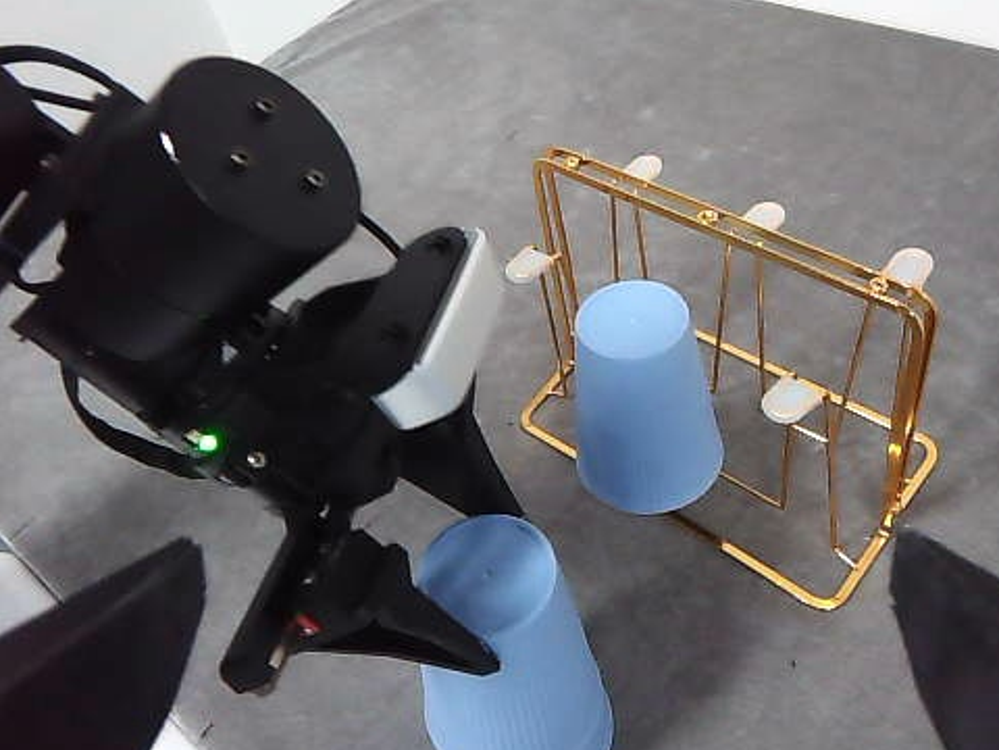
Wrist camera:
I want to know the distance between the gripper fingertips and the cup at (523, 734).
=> 11.3 in.
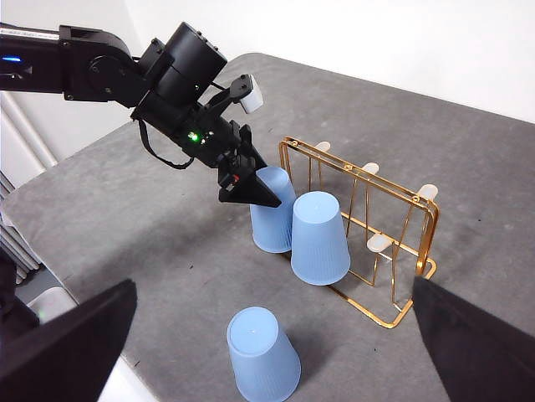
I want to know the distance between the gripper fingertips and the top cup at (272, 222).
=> 15.4 in.
